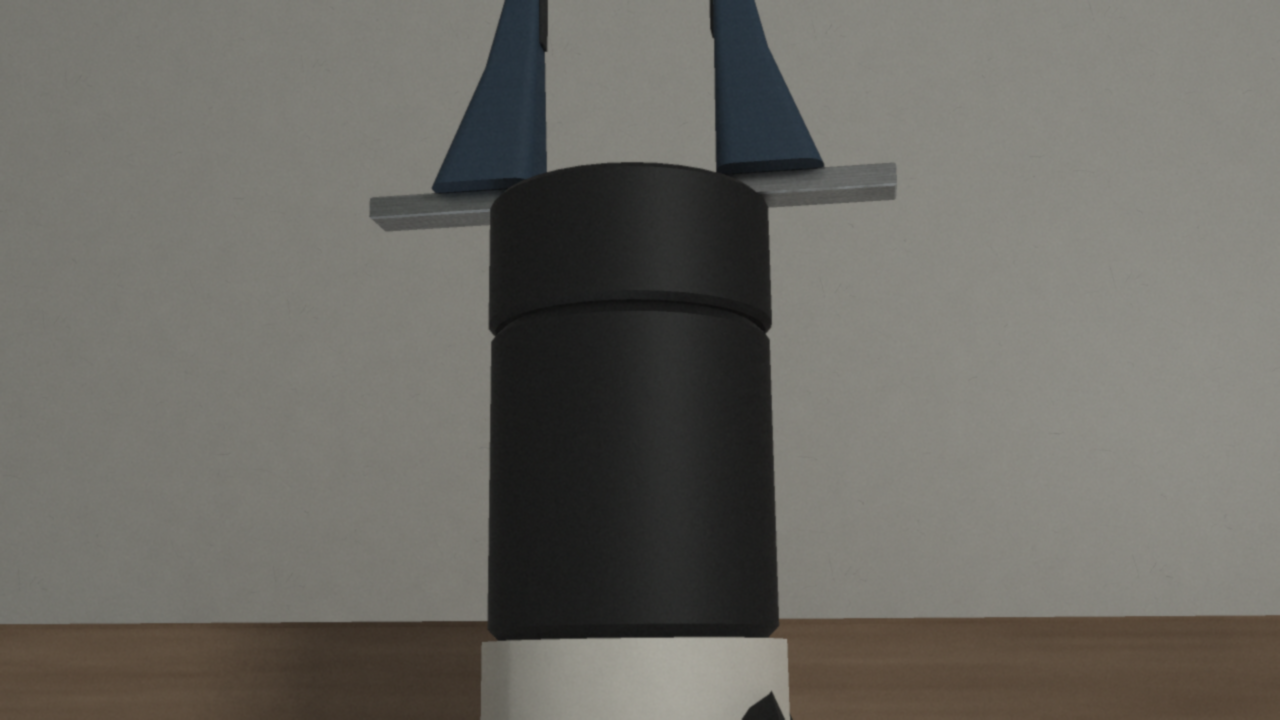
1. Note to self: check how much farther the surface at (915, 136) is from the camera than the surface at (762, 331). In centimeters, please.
Approximately 88.3 cm
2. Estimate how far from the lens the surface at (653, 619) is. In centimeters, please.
Approximately 29.1 cm
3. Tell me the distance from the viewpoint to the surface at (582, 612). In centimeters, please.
Approximately 29.3 cm
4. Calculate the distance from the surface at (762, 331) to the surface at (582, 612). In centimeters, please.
Approximately 8.2 cm
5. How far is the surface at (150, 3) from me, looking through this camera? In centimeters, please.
Approximately 135.2 cm
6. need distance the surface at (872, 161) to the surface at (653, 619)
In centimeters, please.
Approximately 97.0 cm
